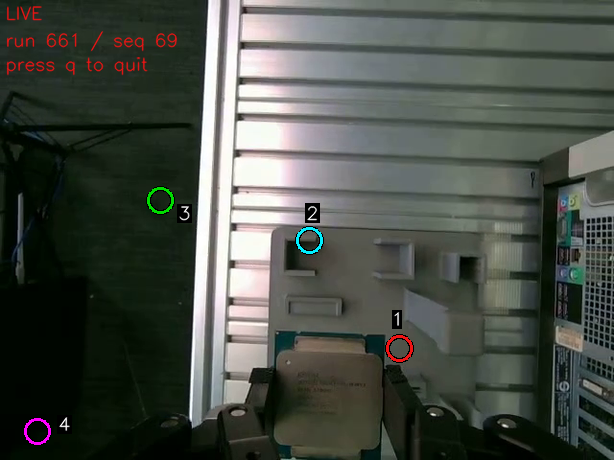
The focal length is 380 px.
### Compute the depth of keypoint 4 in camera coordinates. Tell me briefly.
Somewhere near 109.8cm.

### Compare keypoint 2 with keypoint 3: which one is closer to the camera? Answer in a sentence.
Pretty sure it's keypoint 2.

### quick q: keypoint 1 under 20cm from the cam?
No

